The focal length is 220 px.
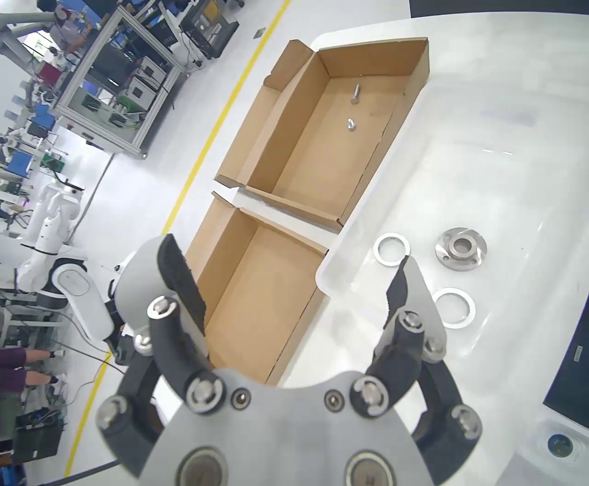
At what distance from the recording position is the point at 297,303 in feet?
1.240

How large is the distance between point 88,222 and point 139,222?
1501mm

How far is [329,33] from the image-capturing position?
52.0 cm

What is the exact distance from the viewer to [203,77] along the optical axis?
2.402 m

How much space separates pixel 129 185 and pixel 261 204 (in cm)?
284.4

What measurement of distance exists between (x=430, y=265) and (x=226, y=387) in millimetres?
317

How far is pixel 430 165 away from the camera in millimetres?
327

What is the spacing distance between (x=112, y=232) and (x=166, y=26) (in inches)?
95.13

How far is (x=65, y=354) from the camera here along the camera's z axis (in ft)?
7.801

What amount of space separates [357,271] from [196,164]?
2.022 metres

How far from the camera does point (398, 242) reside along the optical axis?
321 millimetres

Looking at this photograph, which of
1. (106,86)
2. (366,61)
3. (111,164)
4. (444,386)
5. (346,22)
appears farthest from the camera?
(111,164)

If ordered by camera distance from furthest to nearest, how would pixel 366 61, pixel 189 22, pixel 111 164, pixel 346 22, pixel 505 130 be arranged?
pixel 111 164 → pixel 189 22 → pixel 346 22 → pixel 366 61 → pixel 505 130

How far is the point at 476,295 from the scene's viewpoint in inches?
10.22

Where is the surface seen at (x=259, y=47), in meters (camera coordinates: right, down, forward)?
(-0.256, -1.901, 2.006)

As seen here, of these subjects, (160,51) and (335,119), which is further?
(160,51)

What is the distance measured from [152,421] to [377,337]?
29.9cm

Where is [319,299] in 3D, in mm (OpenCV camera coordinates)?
(52, 83, 341)

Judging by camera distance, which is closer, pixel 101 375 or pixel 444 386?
pixel 444 386

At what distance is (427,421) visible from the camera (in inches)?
2.68

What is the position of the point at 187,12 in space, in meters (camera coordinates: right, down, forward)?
(-1.049, -2.483, 2.132)

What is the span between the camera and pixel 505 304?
9.57 inches

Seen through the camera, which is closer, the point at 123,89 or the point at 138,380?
the point at 138,380
